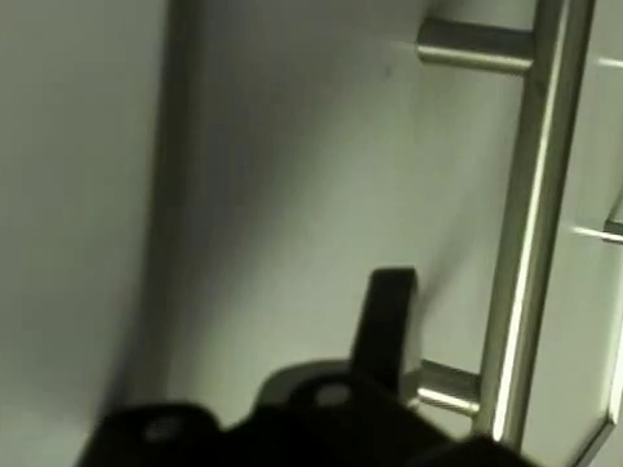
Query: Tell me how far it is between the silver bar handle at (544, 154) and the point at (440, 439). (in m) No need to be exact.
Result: 0.10 m or so.
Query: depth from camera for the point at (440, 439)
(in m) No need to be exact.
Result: Estimated at 0.11 m.
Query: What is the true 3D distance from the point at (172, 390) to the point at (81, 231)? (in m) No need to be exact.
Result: Around 0.04 m.
